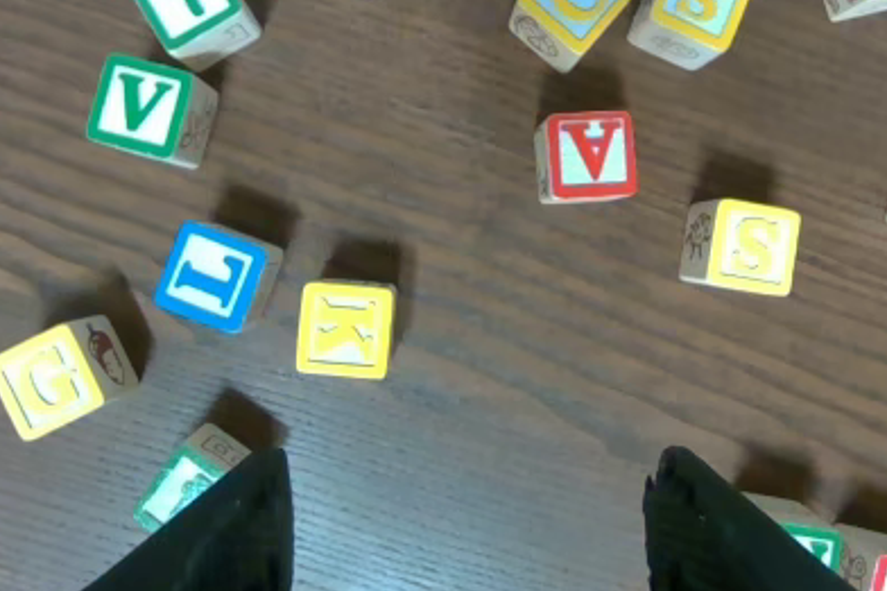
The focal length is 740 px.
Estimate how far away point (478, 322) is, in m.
0.28
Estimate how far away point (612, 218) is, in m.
0.28
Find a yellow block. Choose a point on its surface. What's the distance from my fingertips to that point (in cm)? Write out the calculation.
Where the fingertips would meet: at (457, 489), depth ~ 9.5 cm
Yellow block: at (347, 315), depth ~ 24.5 cm
Forward = object depth - fingertip depth = 24.5 - 9.5 = 15.0 cm
Right of the fingertips ~ -3.8 cm
Down from the fingertips ~ -0.5 cm
Straight-line distance = sqrt(forward**2 + right**2 + down**2) = sqrt(15.0**2 + (-3.8)**2 + (-0.5)**2) = 15.5 cm
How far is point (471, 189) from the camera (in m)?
0.28
